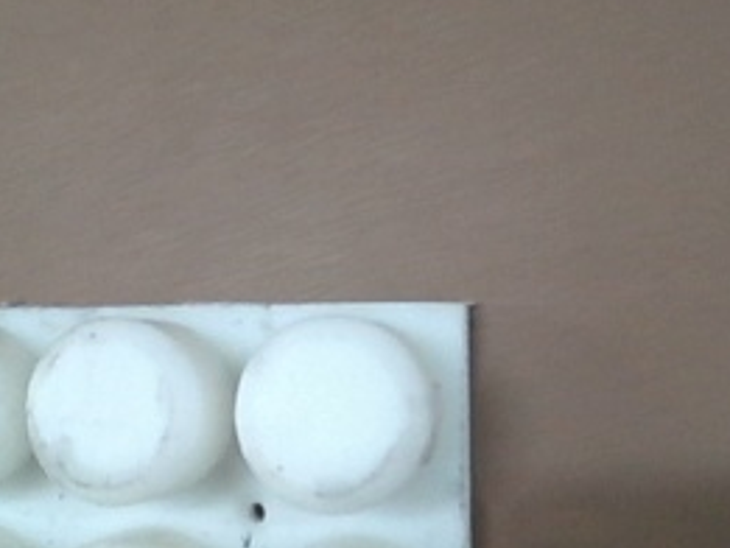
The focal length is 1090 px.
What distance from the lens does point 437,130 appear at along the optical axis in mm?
169

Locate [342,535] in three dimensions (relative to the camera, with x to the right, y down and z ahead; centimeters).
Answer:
(-0.3, 3.8, 15.5)

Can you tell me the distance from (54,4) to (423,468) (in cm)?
10.1

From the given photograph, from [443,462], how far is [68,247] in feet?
0.240

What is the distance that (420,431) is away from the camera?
0.468 feet

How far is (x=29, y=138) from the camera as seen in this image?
18.3 cm

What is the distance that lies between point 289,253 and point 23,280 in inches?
1.85

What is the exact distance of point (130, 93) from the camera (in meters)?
0.180

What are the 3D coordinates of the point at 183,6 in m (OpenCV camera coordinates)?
(-0.030, -0.044, 0.180)

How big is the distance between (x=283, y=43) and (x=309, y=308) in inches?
1.78

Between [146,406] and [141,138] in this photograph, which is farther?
[141,138]

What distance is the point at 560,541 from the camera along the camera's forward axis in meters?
0.159

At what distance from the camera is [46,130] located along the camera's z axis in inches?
7.20

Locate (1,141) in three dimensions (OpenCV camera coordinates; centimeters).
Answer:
(-6.3, -2.3, 18.5)

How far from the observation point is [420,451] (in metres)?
0.144

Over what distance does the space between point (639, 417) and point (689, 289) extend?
20mm

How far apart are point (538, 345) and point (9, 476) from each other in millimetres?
83

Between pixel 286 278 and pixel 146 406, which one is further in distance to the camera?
pixel 286 278

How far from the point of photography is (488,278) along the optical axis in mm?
165

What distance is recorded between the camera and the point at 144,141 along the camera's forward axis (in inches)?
7.05
